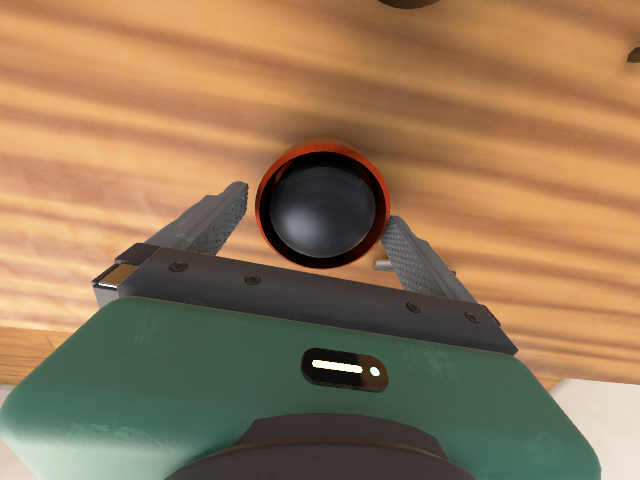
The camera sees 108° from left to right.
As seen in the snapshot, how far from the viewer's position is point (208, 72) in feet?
0.58

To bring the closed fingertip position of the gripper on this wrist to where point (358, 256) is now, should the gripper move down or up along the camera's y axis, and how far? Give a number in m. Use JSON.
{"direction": "down", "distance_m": 0.034}

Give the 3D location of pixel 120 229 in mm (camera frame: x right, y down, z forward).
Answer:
(-208, -11, 243)

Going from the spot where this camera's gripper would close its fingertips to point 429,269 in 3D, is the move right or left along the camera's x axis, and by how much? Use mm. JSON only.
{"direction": "right", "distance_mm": 58}

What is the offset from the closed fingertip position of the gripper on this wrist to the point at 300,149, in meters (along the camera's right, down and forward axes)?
(-0.011, -0.037, -0.035)

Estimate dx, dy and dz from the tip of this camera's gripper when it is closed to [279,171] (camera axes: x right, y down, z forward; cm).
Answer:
(-3.1, -3.4, 0.3)

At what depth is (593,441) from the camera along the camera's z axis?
1.53m

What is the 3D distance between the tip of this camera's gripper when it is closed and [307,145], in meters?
0.05

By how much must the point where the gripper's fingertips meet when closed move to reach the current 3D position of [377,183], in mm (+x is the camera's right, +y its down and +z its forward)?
(44, -21, -11)

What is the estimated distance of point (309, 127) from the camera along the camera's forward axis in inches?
7.75

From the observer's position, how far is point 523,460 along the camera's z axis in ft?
0.14

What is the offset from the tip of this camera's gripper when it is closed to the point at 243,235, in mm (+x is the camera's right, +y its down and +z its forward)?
(-80, 16, 63)

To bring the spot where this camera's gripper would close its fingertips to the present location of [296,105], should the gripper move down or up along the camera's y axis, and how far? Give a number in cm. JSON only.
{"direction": "up", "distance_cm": 8.8}

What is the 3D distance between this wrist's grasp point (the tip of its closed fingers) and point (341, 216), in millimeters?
33

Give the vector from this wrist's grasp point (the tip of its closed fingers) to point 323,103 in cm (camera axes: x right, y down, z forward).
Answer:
(0.4, -8.9, 0.4)

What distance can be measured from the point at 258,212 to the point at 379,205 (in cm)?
9.4

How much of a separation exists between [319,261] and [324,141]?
96 millimetres

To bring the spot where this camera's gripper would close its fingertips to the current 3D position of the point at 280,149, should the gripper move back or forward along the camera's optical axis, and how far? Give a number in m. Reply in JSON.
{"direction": "forward", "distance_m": 0.021}

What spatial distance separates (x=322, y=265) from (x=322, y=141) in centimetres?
9.6

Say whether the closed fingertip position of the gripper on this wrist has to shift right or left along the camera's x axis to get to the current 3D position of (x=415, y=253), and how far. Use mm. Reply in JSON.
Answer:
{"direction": "right", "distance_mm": 57}
